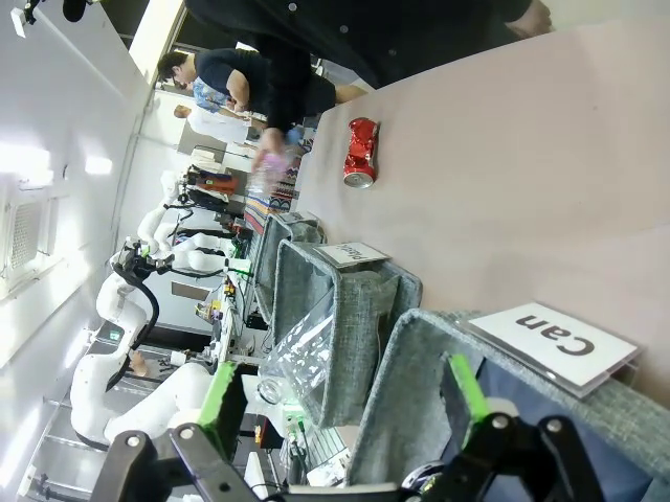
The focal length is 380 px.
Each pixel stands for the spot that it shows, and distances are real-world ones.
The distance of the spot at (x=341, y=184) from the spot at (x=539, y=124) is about 51 centimetres.
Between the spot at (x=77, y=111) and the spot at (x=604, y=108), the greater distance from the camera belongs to the spot at (x=77, y=111).
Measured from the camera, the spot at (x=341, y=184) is 79 centimetres away.
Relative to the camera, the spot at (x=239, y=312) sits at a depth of 264 centimetres.
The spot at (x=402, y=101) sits 59 centimetres from the camera.
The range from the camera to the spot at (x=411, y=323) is 32 centimetres.
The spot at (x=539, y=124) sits 31 centimetres from the camera.
